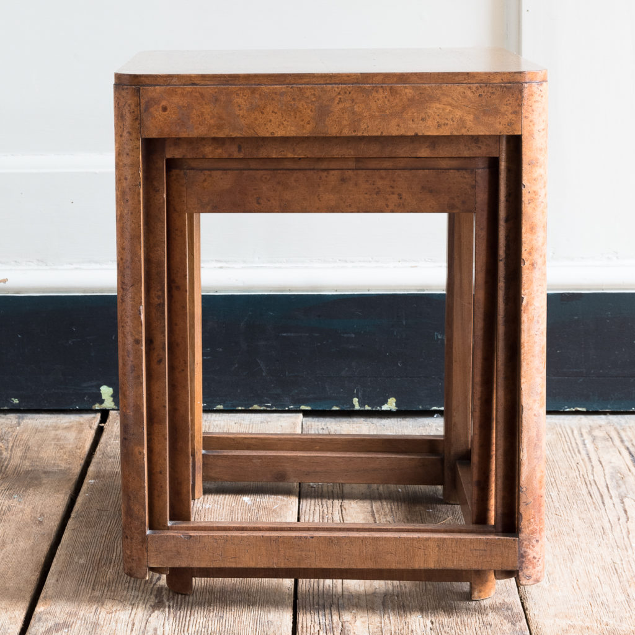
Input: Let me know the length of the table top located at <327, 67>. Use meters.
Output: 0.45
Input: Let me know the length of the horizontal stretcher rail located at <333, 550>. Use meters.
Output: 0.40
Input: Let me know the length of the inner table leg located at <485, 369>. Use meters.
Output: 0.46
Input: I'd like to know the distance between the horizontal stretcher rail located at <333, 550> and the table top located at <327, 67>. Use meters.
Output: 0.52
